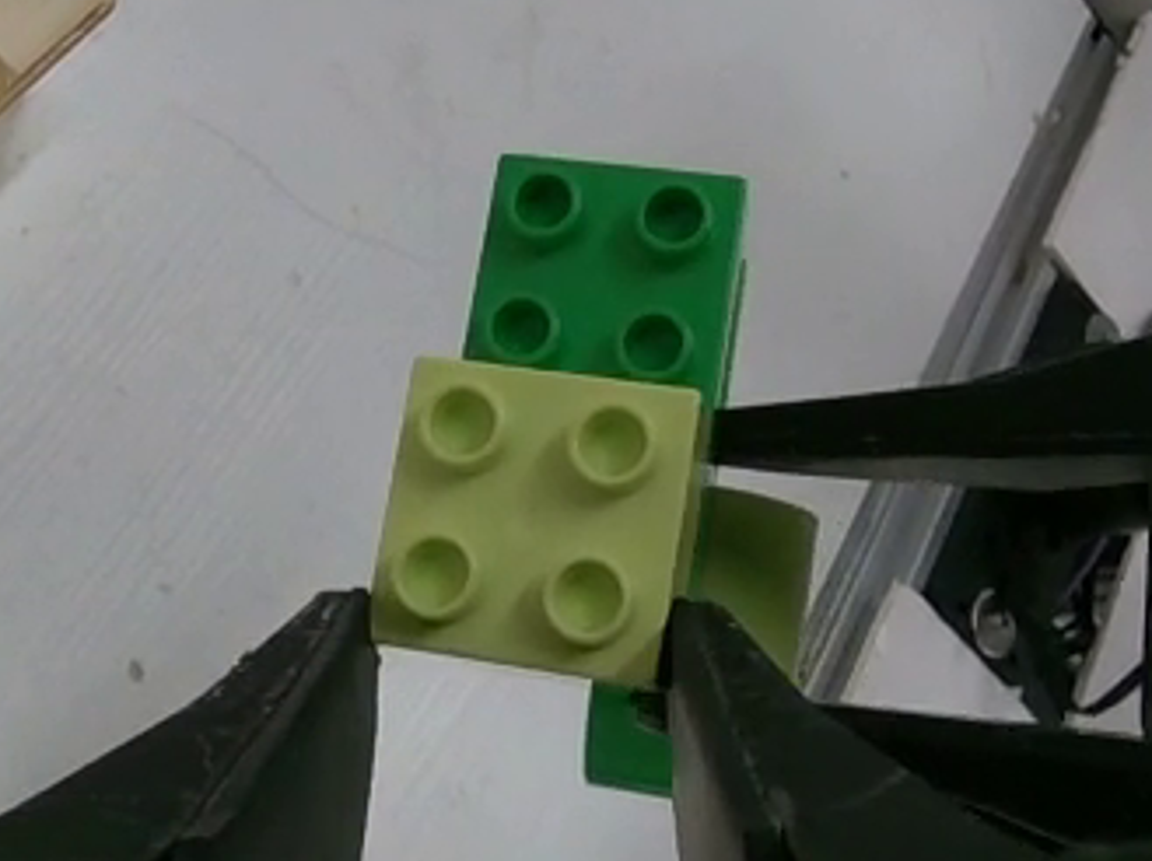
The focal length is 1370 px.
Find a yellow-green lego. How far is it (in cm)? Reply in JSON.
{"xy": [540, 488], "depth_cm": 14.4}
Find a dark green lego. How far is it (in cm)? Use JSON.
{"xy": [611, 260], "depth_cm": 16.6}
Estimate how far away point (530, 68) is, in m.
0.49
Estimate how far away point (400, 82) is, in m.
0.46
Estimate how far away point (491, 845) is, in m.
0.45
